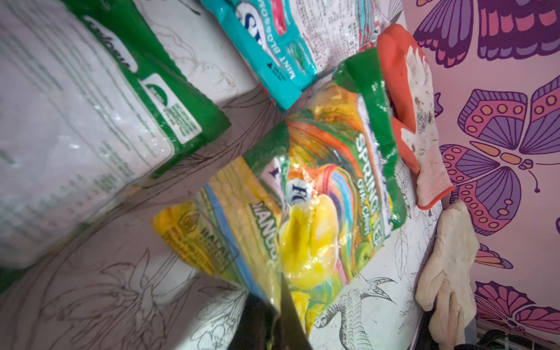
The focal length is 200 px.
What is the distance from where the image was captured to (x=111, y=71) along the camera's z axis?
0.069 metres

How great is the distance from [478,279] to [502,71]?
40.5 centimetres

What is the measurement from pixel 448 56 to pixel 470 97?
0.072 m

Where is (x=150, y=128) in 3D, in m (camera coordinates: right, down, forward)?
(-0.047, -0.016, 0.078)

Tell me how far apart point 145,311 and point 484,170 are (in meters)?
0.513

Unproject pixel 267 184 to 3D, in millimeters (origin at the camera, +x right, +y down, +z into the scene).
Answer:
(-1, 5, 73)

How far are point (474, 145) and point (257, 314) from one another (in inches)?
18.36

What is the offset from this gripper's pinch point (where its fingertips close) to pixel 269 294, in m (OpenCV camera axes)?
(0.001, -0.011, -0.026)

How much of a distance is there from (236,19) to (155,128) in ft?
0.209

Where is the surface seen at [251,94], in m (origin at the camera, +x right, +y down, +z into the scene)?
(-0.011, -0.045, 0.123)

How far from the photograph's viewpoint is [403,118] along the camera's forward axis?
23.7 centimetres

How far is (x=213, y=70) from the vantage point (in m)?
0.109

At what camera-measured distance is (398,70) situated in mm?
222

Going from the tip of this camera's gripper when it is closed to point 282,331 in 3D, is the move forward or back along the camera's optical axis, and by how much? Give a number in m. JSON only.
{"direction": "back", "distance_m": 0.034}

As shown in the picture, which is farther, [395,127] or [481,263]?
[481,263]

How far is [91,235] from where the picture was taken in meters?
0.076

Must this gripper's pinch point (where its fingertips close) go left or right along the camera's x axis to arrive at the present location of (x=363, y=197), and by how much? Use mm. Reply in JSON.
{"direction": "right", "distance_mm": 51}

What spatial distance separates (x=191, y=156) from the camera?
0.099m

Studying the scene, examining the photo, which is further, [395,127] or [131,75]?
[395,127]

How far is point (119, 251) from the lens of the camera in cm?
8.1

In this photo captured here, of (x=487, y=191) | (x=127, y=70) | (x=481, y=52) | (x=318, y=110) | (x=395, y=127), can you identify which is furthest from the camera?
(x=487, y=191)

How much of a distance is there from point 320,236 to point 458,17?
0.416m

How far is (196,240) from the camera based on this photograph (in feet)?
0.233

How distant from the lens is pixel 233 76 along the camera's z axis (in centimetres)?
11.6

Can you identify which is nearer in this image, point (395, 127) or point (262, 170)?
point (262, 170)

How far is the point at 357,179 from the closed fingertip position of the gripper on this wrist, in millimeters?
66

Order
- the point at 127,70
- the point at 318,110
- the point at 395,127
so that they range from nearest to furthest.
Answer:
the point at 127,70 → the point at 318,110 → the point at 395,127
